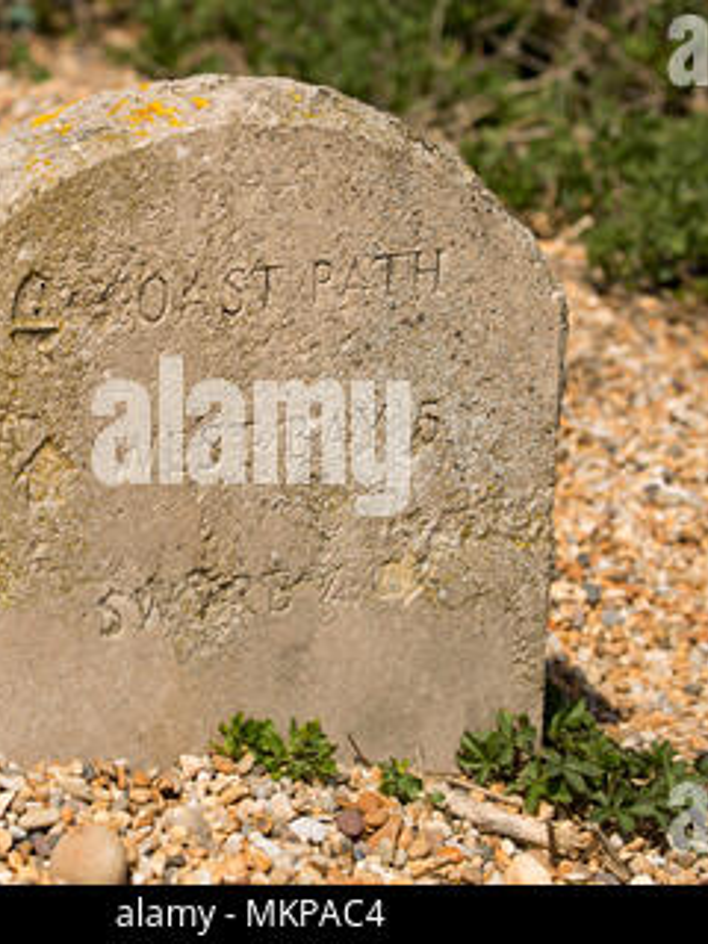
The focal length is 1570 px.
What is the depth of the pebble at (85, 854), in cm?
336.5
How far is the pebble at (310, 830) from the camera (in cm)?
366.0
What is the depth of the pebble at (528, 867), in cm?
368.2
